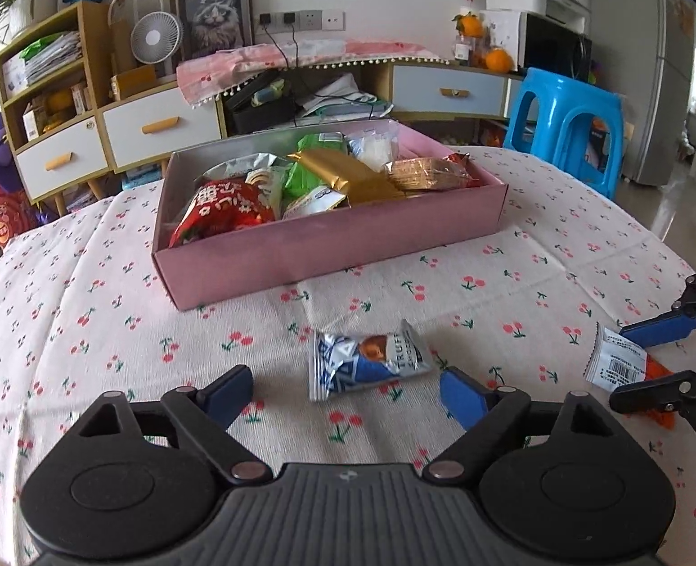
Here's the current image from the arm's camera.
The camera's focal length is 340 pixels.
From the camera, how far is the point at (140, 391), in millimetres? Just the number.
148

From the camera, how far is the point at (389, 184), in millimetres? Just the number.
204

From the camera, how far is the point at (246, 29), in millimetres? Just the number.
901

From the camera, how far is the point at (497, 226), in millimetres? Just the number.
271

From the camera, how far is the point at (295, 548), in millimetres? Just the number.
38

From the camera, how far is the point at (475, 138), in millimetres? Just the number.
1441

